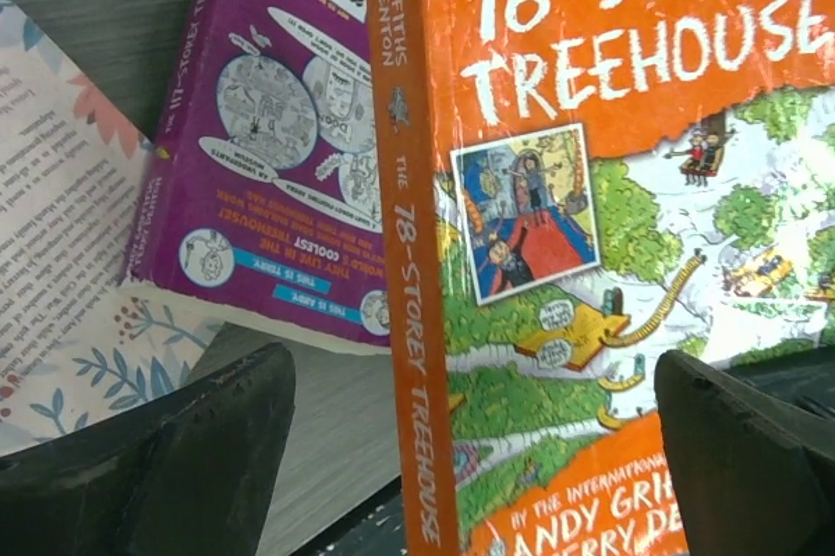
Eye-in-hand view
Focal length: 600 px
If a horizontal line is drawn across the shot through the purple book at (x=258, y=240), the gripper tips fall below it.
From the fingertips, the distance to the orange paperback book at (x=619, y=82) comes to 78 mm.
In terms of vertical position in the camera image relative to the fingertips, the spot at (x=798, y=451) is further down.
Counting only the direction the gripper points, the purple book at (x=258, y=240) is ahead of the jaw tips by 95 mm.
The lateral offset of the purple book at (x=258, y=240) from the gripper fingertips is 92 mm to the left.
